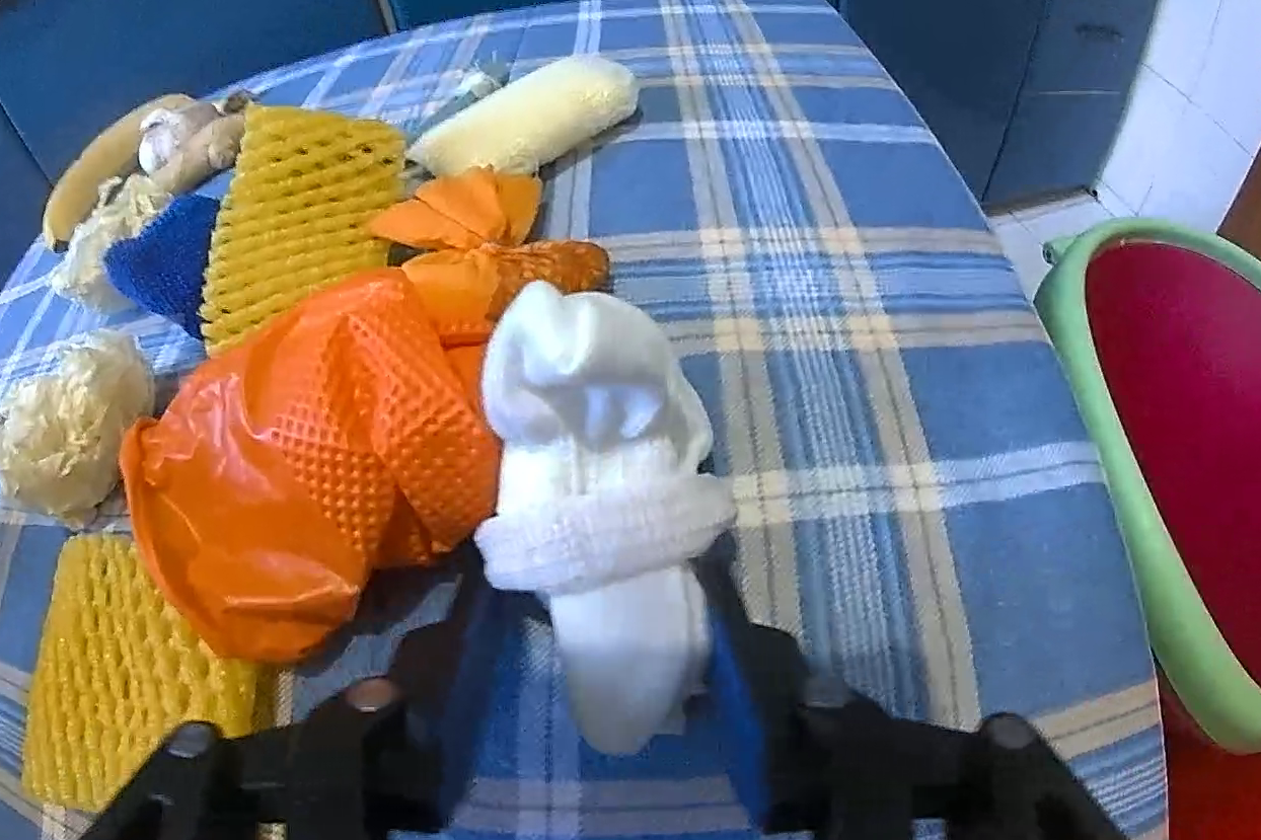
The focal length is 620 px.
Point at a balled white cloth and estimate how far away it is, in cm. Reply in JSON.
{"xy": [592, 407], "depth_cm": 9.6}
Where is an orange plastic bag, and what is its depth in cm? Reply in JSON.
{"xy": [334, 448], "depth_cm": 10.4}
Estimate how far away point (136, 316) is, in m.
0.214
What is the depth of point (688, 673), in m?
0.098
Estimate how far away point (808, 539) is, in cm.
13.2
